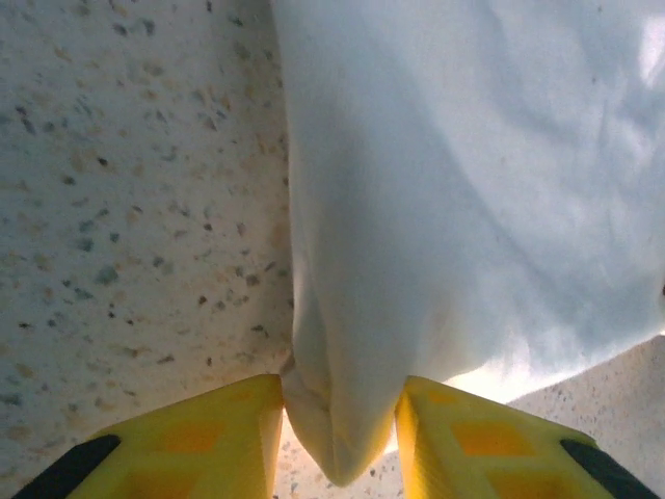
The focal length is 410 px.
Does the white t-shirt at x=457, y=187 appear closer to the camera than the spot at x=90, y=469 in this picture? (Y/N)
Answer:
N.
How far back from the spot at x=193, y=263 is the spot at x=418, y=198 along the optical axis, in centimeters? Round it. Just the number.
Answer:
2
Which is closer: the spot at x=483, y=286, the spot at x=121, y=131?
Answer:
spot at x=121, y=131
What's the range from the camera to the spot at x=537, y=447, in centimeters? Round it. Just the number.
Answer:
6
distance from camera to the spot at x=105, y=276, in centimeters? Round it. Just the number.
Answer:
7
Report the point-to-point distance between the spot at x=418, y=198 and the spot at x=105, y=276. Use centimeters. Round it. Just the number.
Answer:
7
